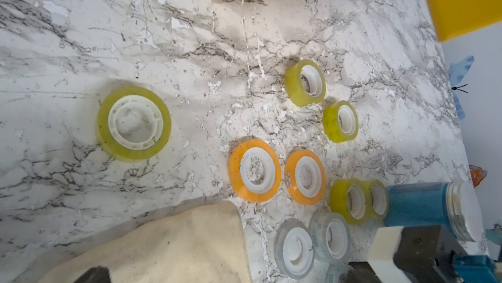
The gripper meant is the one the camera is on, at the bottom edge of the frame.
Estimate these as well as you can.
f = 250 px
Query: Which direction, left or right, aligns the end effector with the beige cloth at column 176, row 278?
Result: Left
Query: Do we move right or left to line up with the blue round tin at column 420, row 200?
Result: Right
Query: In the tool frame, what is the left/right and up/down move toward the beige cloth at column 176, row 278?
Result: 0.036 m to the left and 0.073 m down
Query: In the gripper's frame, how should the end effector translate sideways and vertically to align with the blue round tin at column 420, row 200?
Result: 0.232 m to the right and 0.110 m down
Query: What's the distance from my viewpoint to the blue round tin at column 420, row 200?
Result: Approximately 0.301 m
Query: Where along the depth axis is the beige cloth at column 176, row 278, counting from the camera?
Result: Approximately 0.176 m
